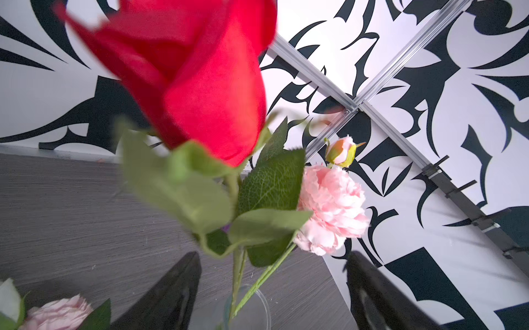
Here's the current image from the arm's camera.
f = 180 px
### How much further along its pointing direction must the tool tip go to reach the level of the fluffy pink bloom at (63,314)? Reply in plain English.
In the gripper's forward direction, the gap from the tips to the fluffy pink bloom at (63,314) measures 6.4 cm.

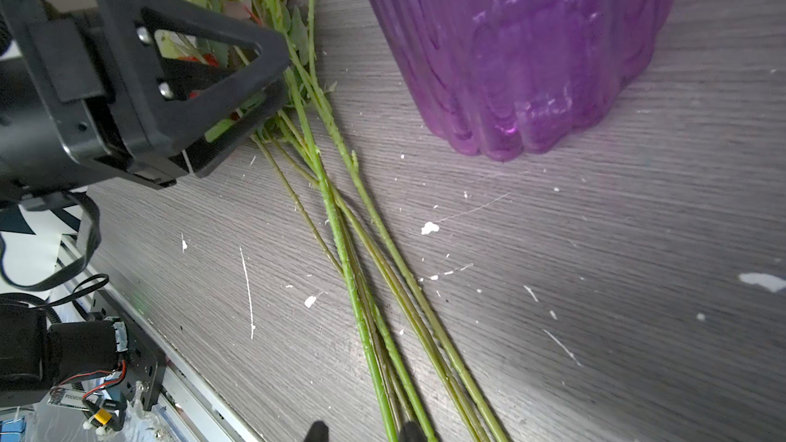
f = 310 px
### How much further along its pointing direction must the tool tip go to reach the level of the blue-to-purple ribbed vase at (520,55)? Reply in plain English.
In the gripper's forward direction, the gap from the tips to the blue-to-purple ribbed vase at (520,55) measures 5.7 cm.

